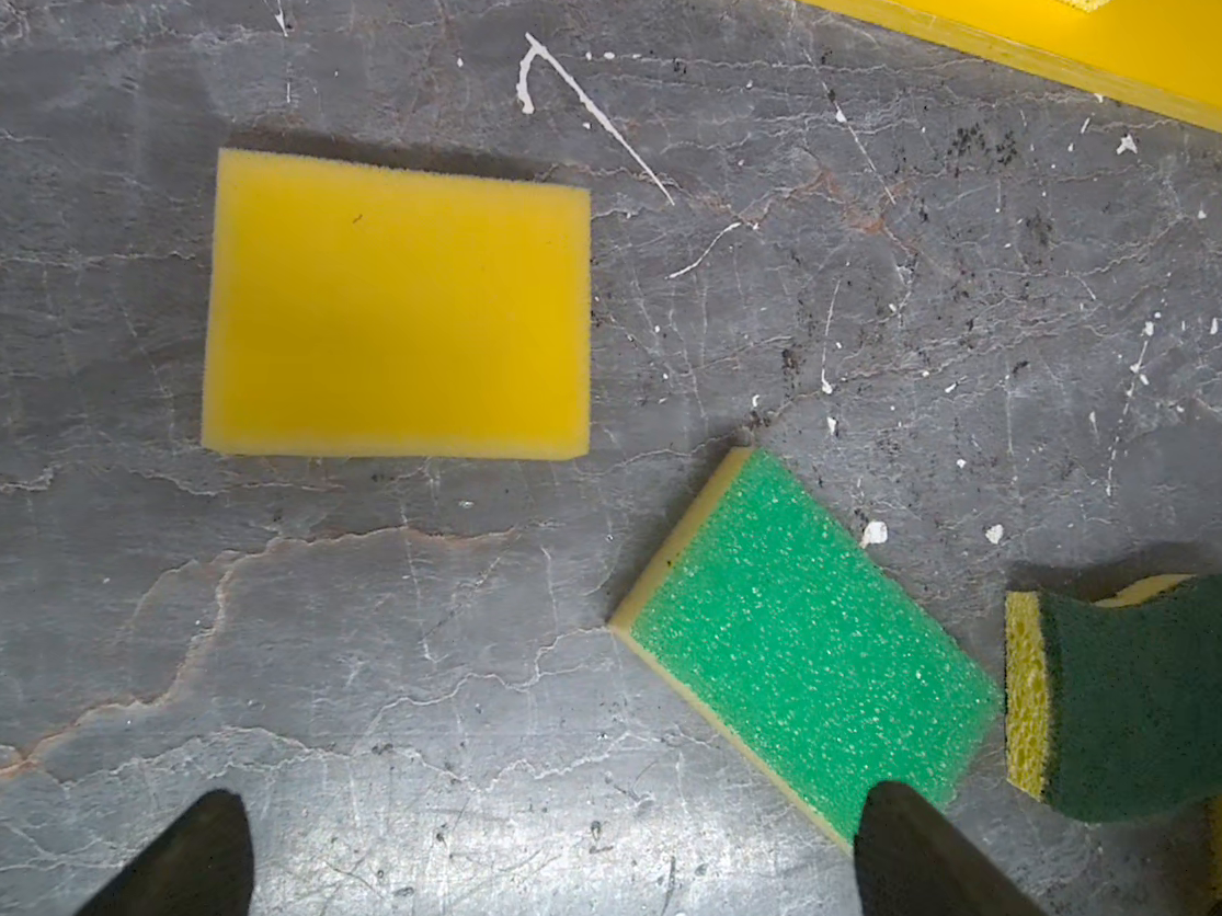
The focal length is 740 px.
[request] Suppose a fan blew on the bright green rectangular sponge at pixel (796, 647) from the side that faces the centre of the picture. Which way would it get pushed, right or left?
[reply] right
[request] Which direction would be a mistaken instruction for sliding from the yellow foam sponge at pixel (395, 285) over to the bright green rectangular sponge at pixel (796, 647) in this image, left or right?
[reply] left
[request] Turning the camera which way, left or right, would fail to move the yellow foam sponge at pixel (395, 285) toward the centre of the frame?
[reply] right
